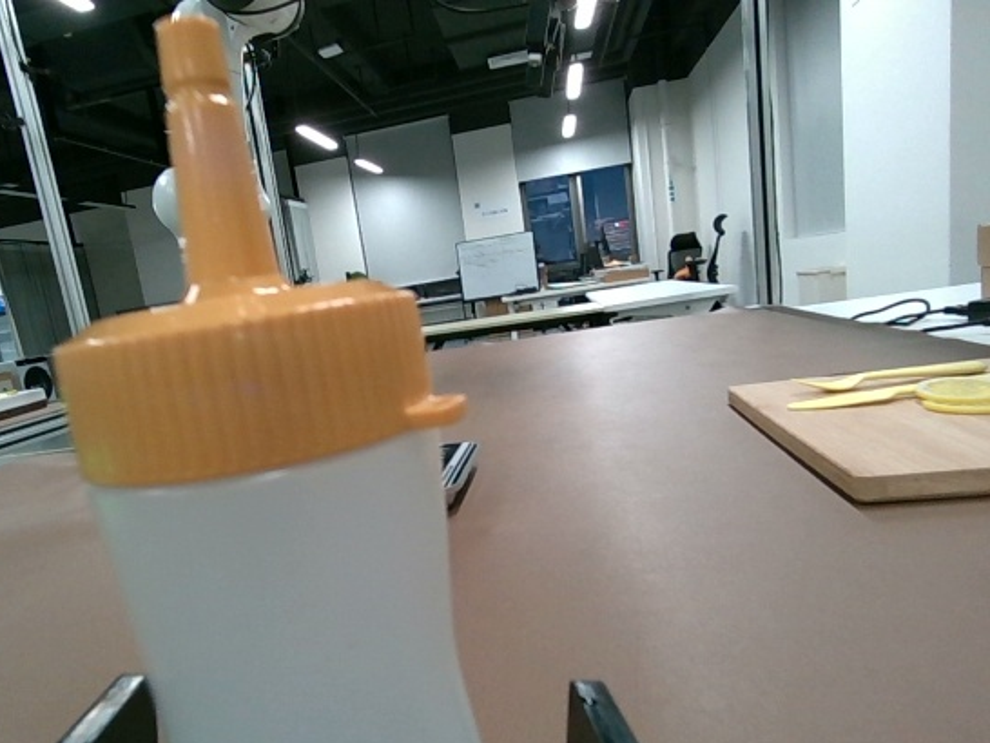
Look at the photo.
the bottle @ (294, 598) relative to the jaws, all three axes please
Roughly is fine. Tell me briefly.
Answer:
1cm to the left, 5cm up and 6cm back in the gripper frame.
